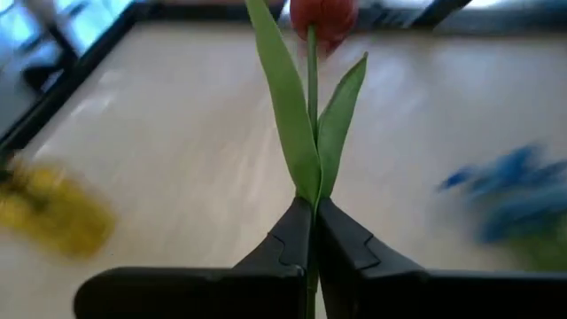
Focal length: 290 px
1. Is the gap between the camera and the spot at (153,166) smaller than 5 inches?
No
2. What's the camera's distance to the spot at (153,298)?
Around 1.4 inches
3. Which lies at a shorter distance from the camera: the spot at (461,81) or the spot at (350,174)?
The spot at (350,174)
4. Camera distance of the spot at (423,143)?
Around 11.4 inches
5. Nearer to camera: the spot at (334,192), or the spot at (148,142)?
The spot at (334,192)
